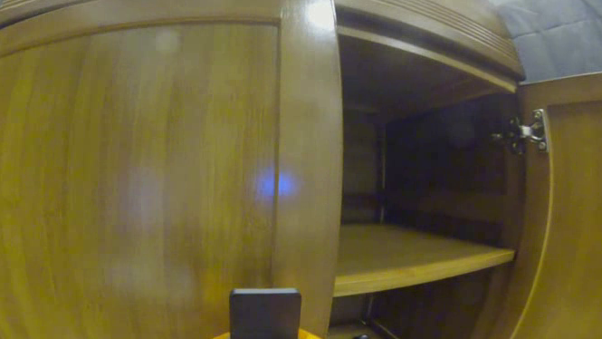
The surface at (488, 130) has a depth from the camera of thirty-five centimetres.
The surface at (190, 100) has a depth from the camera of fifteen centimetres.
The surface at (417, 182) has a depth from the camera of fifty-two centimetres.
The surface at (107, 14) has a depth from the camera of fourteen centimetres.
The surface at (179, 38) has a depth from the camera of fifteen centimetres.
The surface at (157, 29) has a depth from the camera of fifteen centimetres.
The estimated distance from the surface at (157, 29) to the surface at (417, 182) is fifty centimetres.
